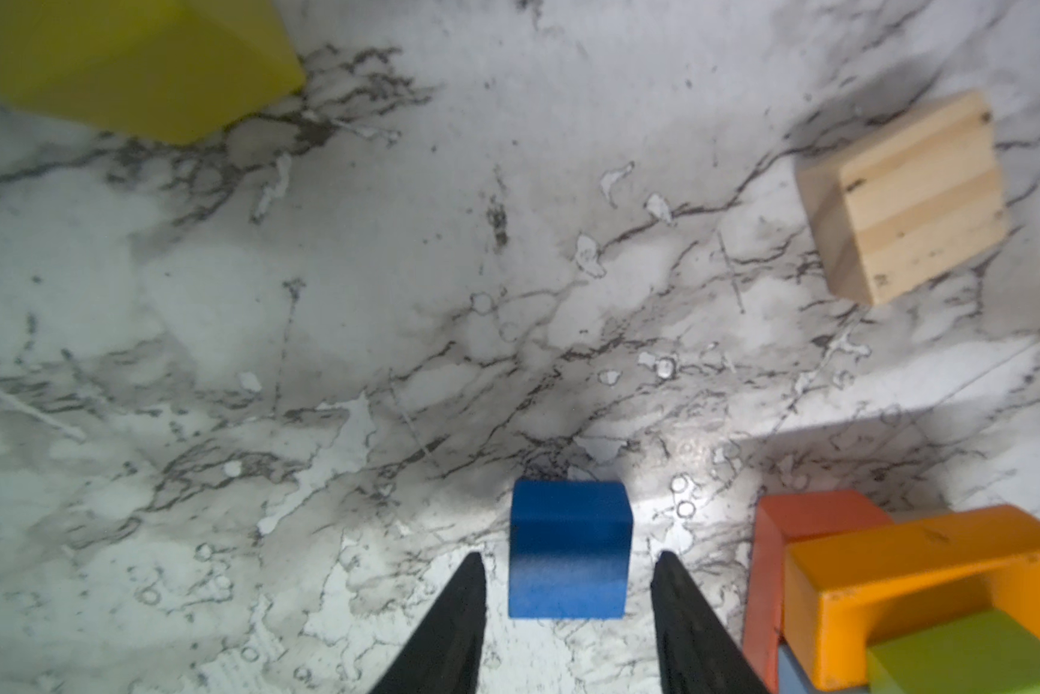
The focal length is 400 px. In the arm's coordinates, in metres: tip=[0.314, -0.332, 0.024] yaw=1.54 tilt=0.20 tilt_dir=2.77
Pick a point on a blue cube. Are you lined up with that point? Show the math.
Blue cube: at (572, 521)
Spot straight below the gripper: (562, 571)
Offset right in the image ≈ 0.003 m
Offset up in the image ≈ 0.013 m
Image right, in the arm's axes = (cos(yaw), sin(yaw)) = (cos(1.54), sin(1.54)) = (0.031, 1.000)
Image up, in the arm's axes = (-sin(yaw), cos(yaw)) = (-1.000, 0.031)
Move = offset right × image right + offset up × image up = 0.003 × (0.031, 1.000) + 0.013 × (-1.000, 0.031) = (-0.013, 0.003) m
Target = tip + move = (0.314, -0.332) + (-0.013, 0.003) = (0.301, -0.329) m
Distance to move = √((-0.013)² + 0.003²) = 0.013 m
Lined up (within 0.02 m)? 0.013 < 0.02, so yes
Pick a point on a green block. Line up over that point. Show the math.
Green block: at (979, 656)
Spot straight below the gripper: (562, 571)
Offset right in the image ≈ 0.085 m
Offset up in the image ≈ -0.005 m
Image right, in the arm's axes = (cos(yaw), sin(yaw)) = (cos(1.54), sin(1.54)) = (0.031, 1.000)
Image up, in the arm's axes = (-sin(yaw), cos(yaw)) = (-1.000, 0.031)
Move = offset right × image right + offset up × image up = 0.085 × (0.031, 1.000) + (-0.005) × (-1.000, 0.031) = (0.008, 0.085) m
Target = tip + move = (0.314, -0.332) + (0.008, 0.085) = (0.322, -0.247) m
Distance to move = √(0.008² + 0.085²) = 0.085 m
Already lined up (within 0.02 m)? 0.085 ≥ 0.02, so no
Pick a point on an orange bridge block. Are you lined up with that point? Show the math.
Orange bridge block: at (880, 583)
Spot straight below the gripper: (562, 571)
Offset right in the image ≈ 0.068 m
Offset up in the image ≈ 0.005 m (measured parallel to the ground, though from here the point appears below the landing spot)
Image right, in the arm's axes = (cos(yaw), sin(yaw)) = (cos(1.54), sin(1.54)) = (0.031, 1.000)
Image up, in the arm's axes = (-sin(yaw), cos(yaw)) = (-1.000, 0.031)
Move = offset right × image right + offset up × image up = 0.068 × (0.031, 1.000) + 0.005 × (-1.000, 0.031) = (-0.003, 0.068) m
Target = tip + move = (0.314, -0.332) + (-0.003, 0.068) = (0.311, -0.264) m
Distance to move = √((-0.003)² + 0.068²) = 0.068 m
Lined up (within 0.02 m)? 0.068 ≥ 0.02, so no
